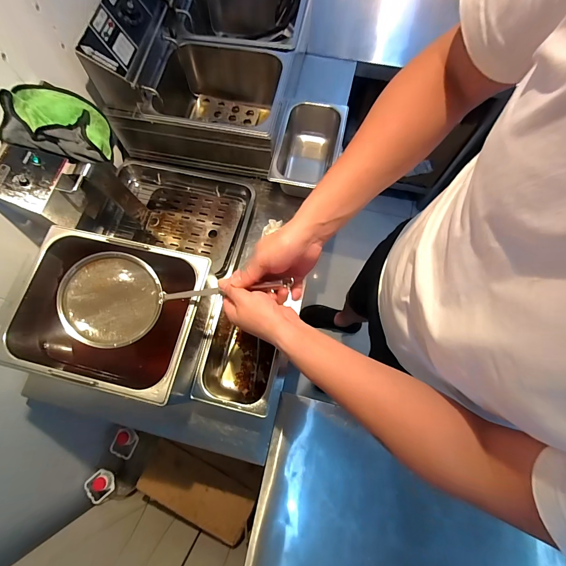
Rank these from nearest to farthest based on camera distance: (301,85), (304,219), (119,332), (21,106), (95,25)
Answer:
(304,219)
(119,332)
(21,106)
(95,25)
(301,85)

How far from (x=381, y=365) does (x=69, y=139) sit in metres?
0.69

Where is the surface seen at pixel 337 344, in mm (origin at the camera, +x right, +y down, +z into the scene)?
(70, 81, 393)

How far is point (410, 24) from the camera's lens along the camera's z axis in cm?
115.1

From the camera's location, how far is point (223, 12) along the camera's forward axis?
3.023ft

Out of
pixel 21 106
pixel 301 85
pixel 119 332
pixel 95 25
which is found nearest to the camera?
pixel 119 332

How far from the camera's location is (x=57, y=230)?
55.4cm

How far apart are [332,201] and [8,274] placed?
0.70 meters

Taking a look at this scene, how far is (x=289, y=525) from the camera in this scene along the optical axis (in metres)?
0.60

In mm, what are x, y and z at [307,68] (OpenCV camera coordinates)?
(72, -671, 998)

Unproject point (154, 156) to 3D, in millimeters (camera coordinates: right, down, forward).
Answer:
(-366, -354, 858)

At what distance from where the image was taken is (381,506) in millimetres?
631

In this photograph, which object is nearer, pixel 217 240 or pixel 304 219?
pixel 304 219

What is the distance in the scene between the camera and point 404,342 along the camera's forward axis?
0.43 metres

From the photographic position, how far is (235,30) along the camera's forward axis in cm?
96.3

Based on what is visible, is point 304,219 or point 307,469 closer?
point 304,219

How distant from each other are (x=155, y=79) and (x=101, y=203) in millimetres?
350

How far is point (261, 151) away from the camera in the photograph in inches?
29.77

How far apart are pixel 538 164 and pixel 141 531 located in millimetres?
1303

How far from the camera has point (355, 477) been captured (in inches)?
25.27

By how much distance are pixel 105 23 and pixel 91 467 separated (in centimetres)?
144.1

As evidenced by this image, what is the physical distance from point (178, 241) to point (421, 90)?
0.58 meters

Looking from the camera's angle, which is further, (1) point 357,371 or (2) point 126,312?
(2) point 126,312
